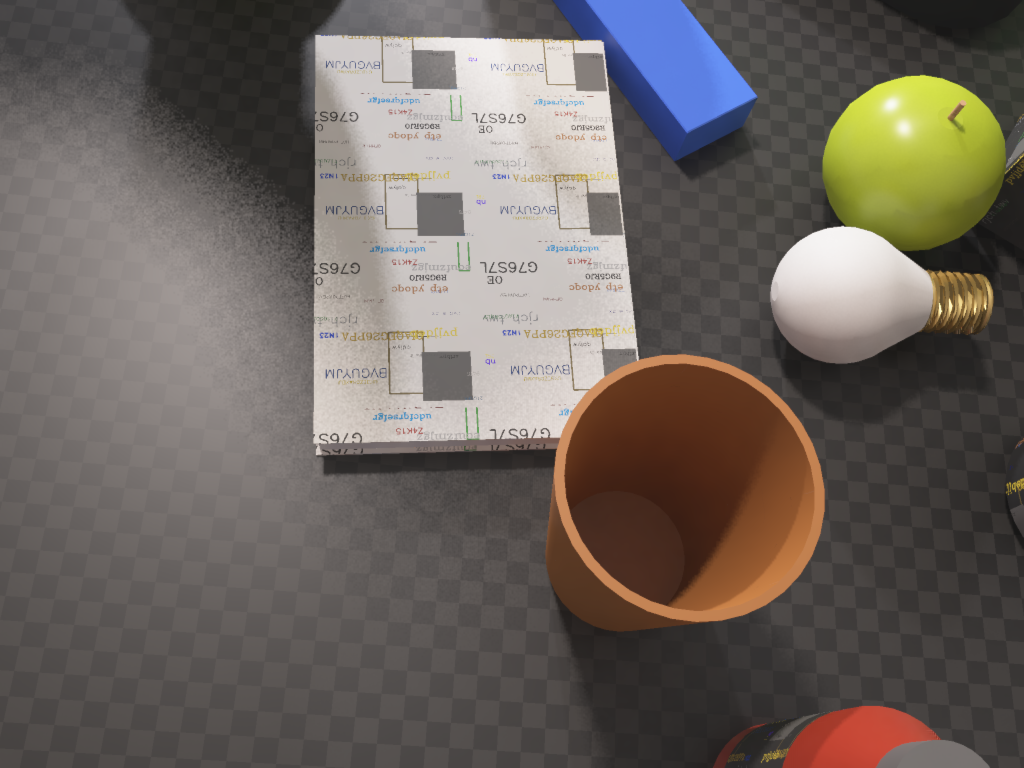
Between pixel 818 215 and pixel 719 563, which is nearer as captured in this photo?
pixel 719 563

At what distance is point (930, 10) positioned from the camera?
51.9 centimetres

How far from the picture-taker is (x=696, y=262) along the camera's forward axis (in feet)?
1.523

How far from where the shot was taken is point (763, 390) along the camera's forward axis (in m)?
0.326

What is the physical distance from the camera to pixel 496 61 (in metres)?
0.472

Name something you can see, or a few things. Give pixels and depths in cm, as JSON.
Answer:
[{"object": "book", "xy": [463, 242], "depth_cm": 43.8}, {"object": "bulb", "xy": [868, 297], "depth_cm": 40.6}]

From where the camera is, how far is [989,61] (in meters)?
0.522

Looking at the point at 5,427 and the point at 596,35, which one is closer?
the point at 5,427

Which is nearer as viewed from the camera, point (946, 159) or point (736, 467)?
point (736, 467)

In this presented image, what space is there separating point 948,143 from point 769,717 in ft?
0.766

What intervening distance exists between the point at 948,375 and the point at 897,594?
10.1 cm

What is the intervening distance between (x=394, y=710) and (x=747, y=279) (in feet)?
0.764

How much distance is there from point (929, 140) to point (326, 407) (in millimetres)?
258

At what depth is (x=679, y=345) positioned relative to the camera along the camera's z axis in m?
0.449

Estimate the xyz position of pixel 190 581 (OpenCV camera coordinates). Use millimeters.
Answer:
(-119, 73, 393)

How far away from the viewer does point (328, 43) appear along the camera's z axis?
0.466 meters

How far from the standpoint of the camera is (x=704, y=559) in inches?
15.42

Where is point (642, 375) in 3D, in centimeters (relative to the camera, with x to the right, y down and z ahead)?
(4.0, -0.3, 32.9)
